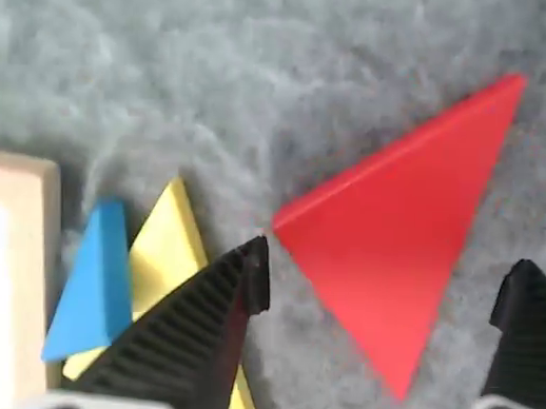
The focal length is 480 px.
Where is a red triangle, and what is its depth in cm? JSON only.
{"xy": [403, 220], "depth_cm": 11.8}
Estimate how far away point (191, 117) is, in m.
0.12
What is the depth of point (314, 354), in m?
0.14
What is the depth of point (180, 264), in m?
0.12
